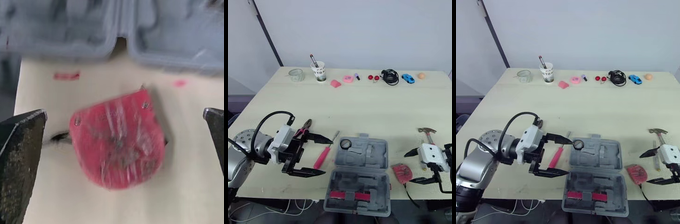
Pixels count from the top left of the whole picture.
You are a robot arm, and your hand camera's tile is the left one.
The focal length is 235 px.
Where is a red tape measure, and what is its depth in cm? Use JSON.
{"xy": [117, 141], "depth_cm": 15.1}
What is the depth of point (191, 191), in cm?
16.1
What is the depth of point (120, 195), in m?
0.159
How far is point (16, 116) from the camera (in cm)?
8.3
